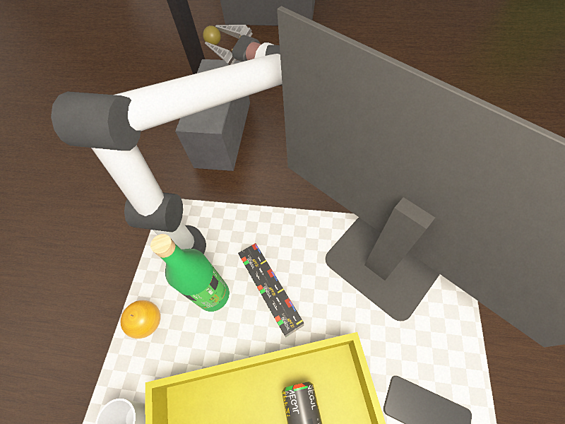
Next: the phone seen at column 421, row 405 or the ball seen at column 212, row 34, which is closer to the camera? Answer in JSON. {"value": "phone"}
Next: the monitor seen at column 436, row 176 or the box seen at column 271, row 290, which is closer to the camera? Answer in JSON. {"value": "monitor"}
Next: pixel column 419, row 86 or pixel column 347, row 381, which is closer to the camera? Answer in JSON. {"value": "pixel column 419, row 86"}
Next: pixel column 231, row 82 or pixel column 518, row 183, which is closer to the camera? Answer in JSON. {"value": "pixel column 518, row 183"}
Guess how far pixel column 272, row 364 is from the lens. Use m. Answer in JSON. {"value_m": 0.645}
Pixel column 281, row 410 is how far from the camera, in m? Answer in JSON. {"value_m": 0.607}
